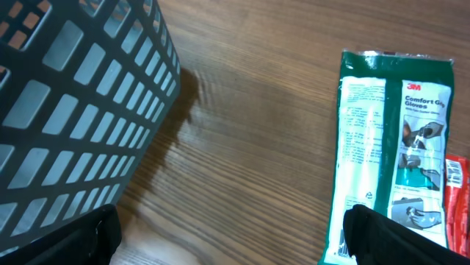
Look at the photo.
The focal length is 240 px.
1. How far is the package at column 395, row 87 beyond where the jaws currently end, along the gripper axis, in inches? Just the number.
8.9
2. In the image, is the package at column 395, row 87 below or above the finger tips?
above
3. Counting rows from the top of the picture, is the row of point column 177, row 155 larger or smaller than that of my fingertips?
smaller
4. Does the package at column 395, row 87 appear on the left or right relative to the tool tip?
right
